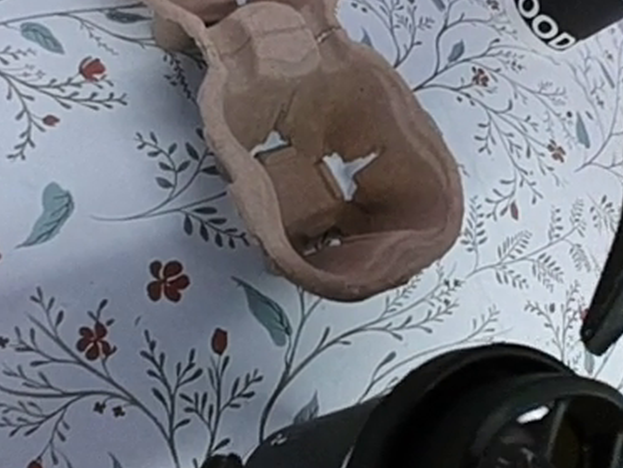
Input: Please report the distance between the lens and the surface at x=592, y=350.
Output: About 14.5 centimetres.
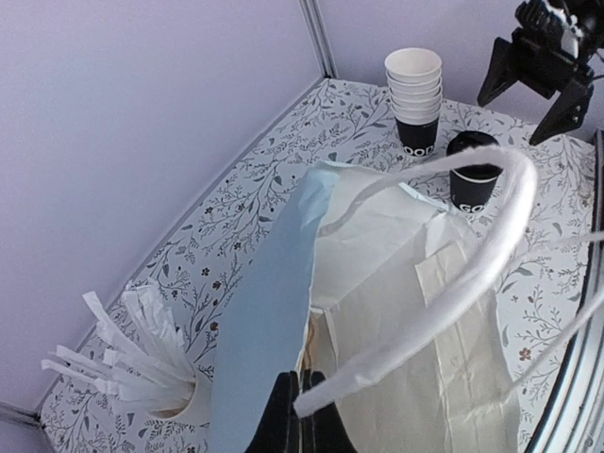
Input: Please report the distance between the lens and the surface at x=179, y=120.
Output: About 58.5 centimetres.
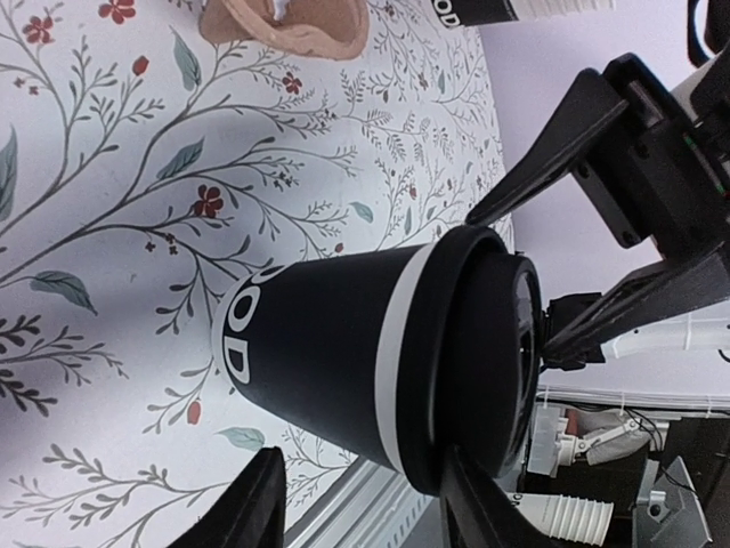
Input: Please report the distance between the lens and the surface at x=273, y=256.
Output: About 18.9 centimetres.
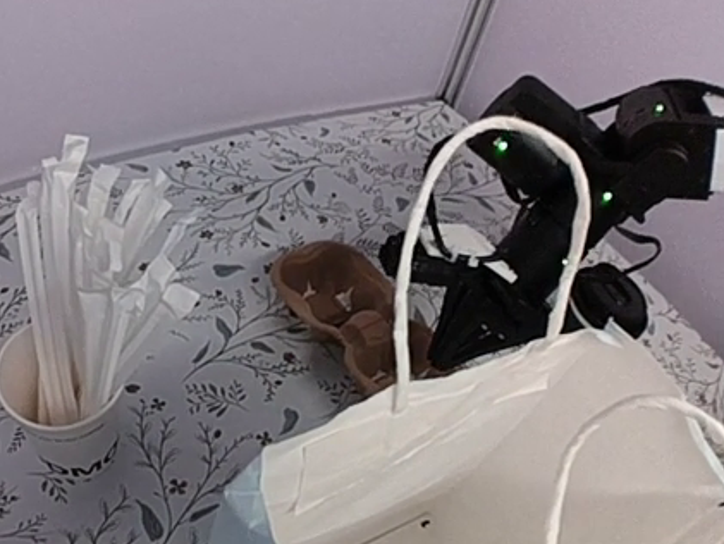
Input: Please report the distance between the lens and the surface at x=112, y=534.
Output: About 36.8 centimetres.
